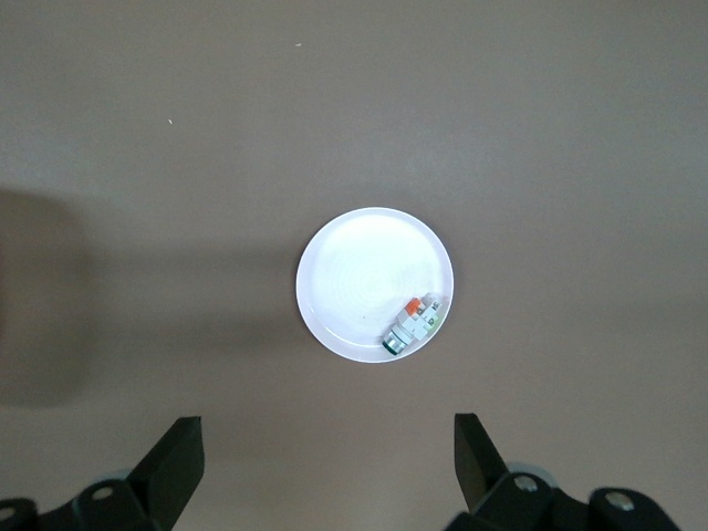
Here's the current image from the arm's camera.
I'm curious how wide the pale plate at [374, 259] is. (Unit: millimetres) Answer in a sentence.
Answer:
From the image, the width of the pale plate at [374, 259] is estimated at 184 millimetres.
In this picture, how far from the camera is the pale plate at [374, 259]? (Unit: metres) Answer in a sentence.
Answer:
The z-distance from the camera to the pale plate at [374, 259] is 0.509 metres.
